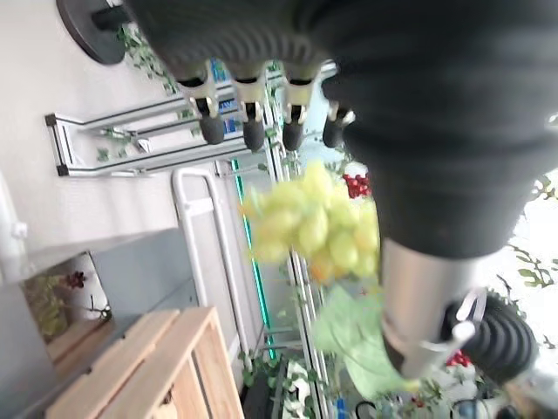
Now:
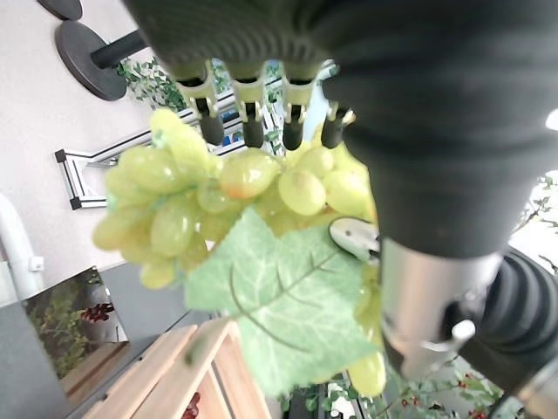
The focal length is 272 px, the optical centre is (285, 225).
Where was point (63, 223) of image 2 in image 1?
[48, 190]
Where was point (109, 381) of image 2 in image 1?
[93, 355]
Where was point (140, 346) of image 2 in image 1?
[123, 324]
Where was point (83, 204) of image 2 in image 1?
[70, 172]
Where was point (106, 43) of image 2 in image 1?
[110, 5]
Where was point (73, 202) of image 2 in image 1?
[60, 169]
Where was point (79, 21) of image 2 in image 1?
out of view
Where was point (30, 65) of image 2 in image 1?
[27, 19]
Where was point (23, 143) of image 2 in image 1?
[13, 102]
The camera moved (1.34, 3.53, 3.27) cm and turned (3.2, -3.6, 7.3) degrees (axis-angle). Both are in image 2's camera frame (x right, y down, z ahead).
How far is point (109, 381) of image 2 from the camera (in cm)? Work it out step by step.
In image 1: (93, 355)
Lens distortion: small
With the camera's turn undone = (93, 355) rotated by (-3.2, 3.6, -7.3) degrees = (131, 391)
Parallax in x = 131 - 109 = 22 px
Pixels from centre = 131 - 285 = -154 px
Depth = (focal length × move right - pixels from centre × move ahead) / parallax = (272 × 1.34 - (-154) × 3.27) / 22 = (364.48 - (-503.58)) / 22 = 868.06 / 22 = 39.5 cm
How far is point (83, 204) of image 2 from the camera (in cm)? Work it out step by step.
In image 1: (70, 172)
Lens distortion: small
With the camera's turn undone = (70, 172) rotated by (-3.2, 3.6, -7.3) degrees = (94, 215)
Parallax in x = 94 - 83 = 11 px
Pixels from centre = 94 - 285 = -191 px
Depth = (focal length × move right - pixels from centre × move ahead) / parallax = (272 × 1.34 - (-191) × 3.27) / 11 = (364.48 - (-624.57)) / 11 = 989.05 / 11 = 89.9 cm
